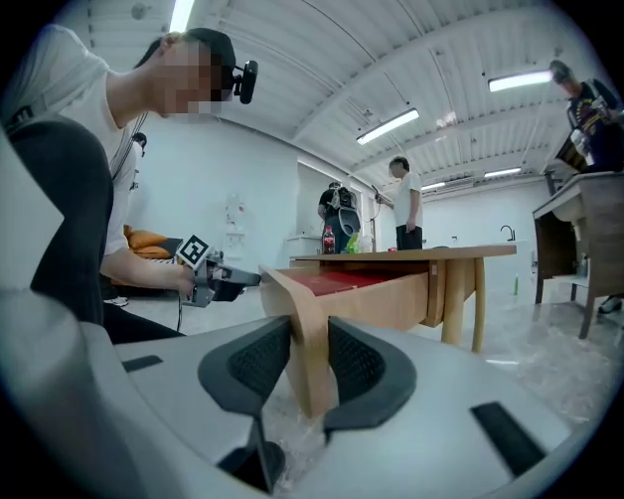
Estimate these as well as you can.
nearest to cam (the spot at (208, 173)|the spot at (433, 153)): The spot at (208, 173)
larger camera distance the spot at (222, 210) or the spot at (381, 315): The spot at (222, 210)
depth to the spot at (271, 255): 2.46 m
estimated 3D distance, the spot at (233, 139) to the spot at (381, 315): 3.05 m
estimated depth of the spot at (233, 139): 2.03 m
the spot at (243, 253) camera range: 1.85 m
